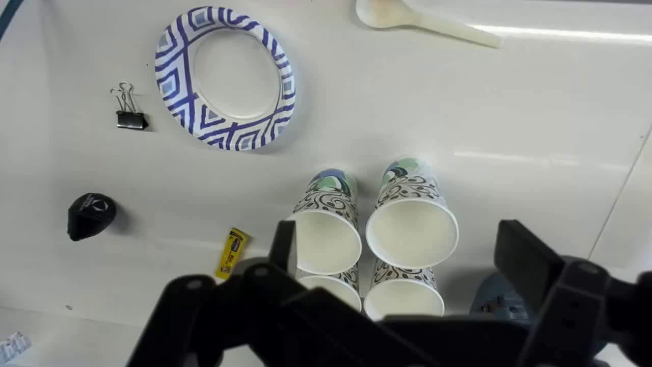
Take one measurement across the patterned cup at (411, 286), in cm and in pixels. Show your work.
True span ≈ 7.2 cm
Opposite edges: (369, 290), (436, 285)
Span in pixels = √((436 - 369)² + (290 - 285)²) = 67 px
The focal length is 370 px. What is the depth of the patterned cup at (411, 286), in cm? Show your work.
Depth = focal length · true span / span in pixels = 370 · 7.2 / 67 = 39.8 cm
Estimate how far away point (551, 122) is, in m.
0.39
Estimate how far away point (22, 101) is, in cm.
48.0
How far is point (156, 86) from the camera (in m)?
0.44
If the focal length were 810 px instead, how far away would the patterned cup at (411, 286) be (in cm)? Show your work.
Depth = focal length · true span / span in pixels = 810 · 7.2 / 67 = 87.0 cm
